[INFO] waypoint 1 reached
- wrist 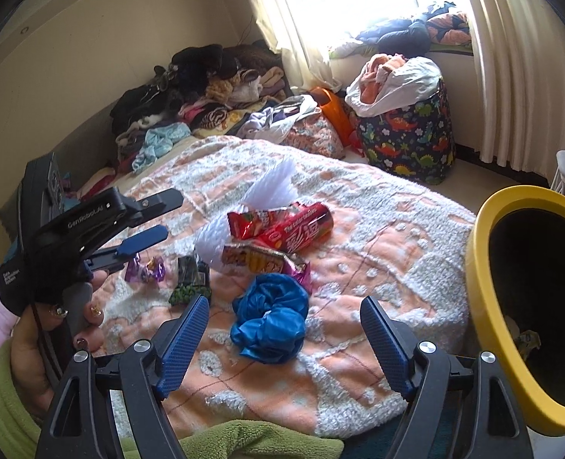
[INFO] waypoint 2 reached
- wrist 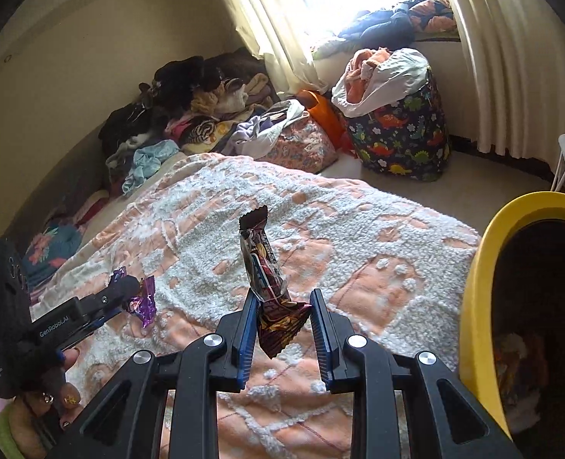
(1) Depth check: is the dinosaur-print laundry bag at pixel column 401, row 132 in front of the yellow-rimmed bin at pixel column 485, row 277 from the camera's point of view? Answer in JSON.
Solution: {"estimate": false}
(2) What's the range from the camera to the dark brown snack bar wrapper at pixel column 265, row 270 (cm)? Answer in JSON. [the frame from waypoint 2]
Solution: {"estimate_cm": 11.5}
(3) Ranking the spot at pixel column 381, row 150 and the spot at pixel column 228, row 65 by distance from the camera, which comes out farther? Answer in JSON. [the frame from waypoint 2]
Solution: {"estimate": "spot at pixel column 228, row 65"}
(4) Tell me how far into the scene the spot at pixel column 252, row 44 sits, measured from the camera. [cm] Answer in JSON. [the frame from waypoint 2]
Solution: {"estimate_cm": 143.3}
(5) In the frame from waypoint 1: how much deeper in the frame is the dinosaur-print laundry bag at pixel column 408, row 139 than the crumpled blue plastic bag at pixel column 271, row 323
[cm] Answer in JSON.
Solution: {"estimate_cm": 73.7}
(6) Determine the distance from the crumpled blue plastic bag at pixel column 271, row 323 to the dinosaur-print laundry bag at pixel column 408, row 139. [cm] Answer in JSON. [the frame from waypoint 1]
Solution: {"estimate_cm": 104.1}
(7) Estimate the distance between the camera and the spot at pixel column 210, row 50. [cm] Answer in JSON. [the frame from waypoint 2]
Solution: {"estimate_cm": 189.3}
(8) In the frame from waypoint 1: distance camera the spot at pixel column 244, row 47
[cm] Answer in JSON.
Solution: {"estimate_cm": 149.0}
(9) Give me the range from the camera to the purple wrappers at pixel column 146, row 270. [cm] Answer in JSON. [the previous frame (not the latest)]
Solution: {"estimate_cm": 25.3}
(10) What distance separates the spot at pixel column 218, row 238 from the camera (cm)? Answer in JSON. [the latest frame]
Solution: {"estimate_cm": 29.5}
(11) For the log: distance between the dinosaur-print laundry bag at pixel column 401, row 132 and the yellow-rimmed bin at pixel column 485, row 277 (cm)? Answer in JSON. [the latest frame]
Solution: {"estimate_cm": 92.4}
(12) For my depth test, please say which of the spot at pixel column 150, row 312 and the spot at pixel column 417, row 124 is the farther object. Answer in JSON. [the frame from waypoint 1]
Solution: {"estimate": "spot at pixel column 417, row 124"}
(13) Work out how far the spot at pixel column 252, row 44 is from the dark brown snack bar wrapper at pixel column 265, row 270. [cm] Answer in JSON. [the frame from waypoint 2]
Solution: {"estimate_cm": 200.4}
